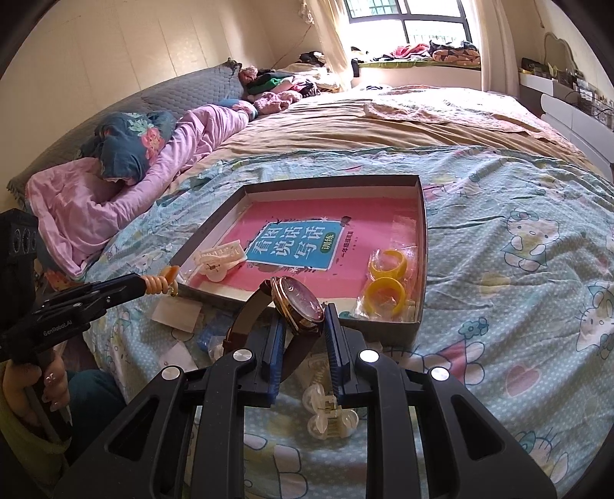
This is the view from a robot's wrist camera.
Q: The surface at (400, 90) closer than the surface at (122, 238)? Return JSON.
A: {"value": false}
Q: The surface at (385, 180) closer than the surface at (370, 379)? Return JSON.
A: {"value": false}
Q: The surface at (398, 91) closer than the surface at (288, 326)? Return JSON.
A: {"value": false}
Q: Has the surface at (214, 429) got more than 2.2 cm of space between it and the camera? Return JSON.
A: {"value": true}
